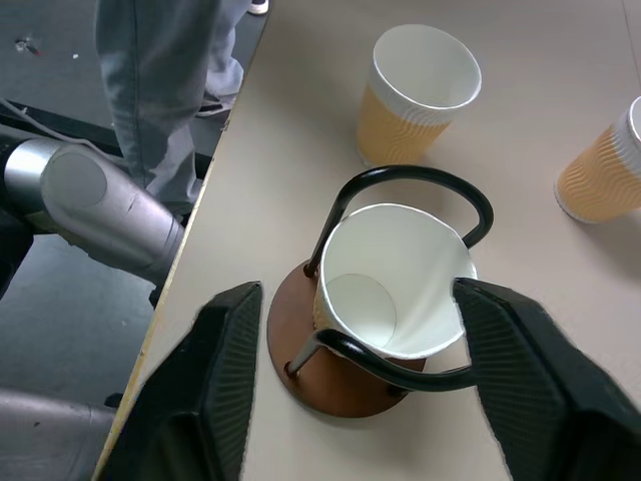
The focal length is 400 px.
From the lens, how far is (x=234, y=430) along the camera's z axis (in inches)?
2.85

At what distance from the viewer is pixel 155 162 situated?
35.13 inches

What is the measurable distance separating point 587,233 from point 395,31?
225 millimetres

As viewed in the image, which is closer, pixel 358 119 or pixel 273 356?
pixel 273 356

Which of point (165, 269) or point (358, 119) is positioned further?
point (165, 269)

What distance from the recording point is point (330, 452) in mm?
219

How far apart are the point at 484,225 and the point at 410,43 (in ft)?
0.538

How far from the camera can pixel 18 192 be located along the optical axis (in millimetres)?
321

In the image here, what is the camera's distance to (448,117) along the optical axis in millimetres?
252

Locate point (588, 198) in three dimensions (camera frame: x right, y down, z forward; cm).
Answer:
(21.3, -3.3, 30.6)

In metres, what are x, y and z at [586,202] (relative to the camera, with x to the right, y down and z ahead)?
(0.214, -0.031, 0.309)

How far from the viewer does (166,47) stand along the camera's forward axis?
2.076 ft

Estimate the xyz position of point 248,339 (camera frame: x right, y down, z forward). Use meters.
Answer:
(-0.015, 0.022, 0.087)

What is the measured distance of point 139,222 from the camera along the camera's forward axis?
1.285ft

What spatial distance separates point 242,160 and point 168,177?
0.740m

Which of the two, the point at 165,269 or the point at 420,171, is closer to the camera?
the point at 420,171

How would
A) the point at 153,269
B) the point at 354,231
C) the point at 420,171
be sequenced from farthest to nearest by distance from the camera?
the point at 153,269 > the point at 354,231 > the point at 420,171

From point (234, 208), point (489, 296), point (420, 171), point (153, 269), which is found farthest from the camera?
point (153, 269)

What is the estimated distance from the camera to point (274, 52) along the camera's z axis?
0.335 meters

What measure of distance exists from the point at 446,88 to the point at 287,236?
0.151m

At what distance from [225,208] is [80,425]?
0.254m

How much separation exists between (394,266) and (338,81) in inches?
7.21

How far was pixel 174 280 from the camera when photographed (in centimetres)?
24.6
